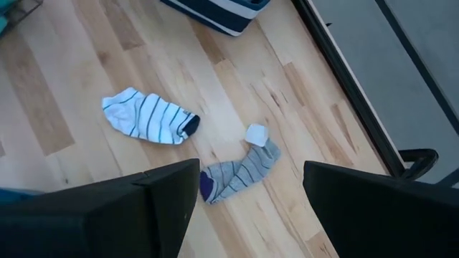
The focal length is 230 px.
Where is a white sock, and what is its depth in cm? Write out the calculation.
Position in the image: (150, 119)
Opposite edges: (102, 103), (195, 130)
Size in pixels = √((195 − 102)² + (130 − 103)²) = 97 px
True size ≈ 15.2 cm
Depth = focal length × true size ÷ size in pixels = 230 × 15.2 ÷ 97 = 36.0 cm
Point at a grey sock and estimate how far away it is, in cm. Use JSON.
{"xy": [228, 176], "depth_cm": 40.1}
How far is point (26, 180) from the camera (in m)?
0.350
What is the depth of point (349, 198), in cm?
8.0
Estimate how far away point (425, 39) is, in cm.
164.4
